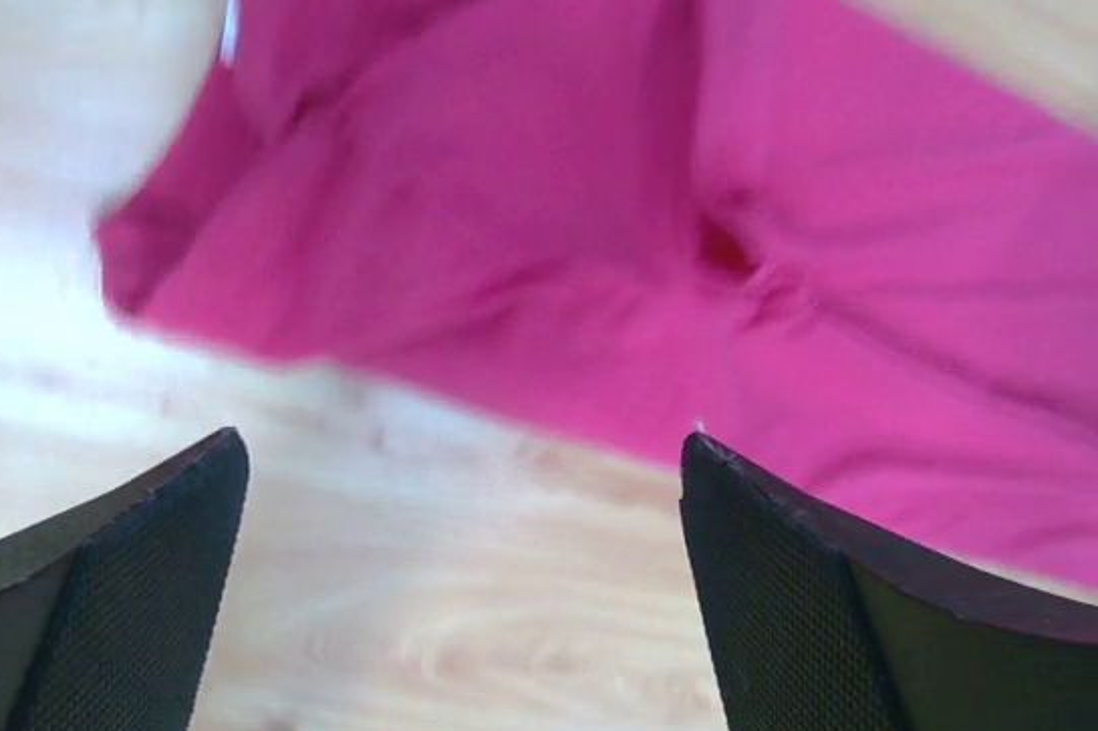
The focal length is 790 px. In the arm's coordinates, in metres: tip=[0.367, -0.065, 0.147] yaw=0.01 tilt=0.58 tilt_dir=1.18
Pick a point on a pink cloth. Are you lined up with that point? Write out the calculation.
Pink cloth: at (540, 156)
Where the gripper would land: (382, 306)
Gap right in the picture ~ 0.058 m
Gap up in the picture ~ 0.041 m
Picture right, in the arm's axes = (cos(yaw), sin(yaw)) = (cos(0.01), sin(0.01)) = (1.000, 0.010)
Picture up, in the arm's axes = (-sin(yaw), cos(yaw)) = (-0.010, 1.000)
Move = gap right * picture right + gap up * picture up = 0.058 * (1.000, 0.010) + 0.041 * (-0.010, 1.000) = (0.058, 0.042) m
Goal = tip + move = (0.367, -0.065) + (0.058, 0.042) = (0.425, -0.023) m
Distance to move = sqrt(0.058**2 + 0.042**2) = 0.072 m
Lined up (within 0.02 m)? 0.072 >= 0.02, so no
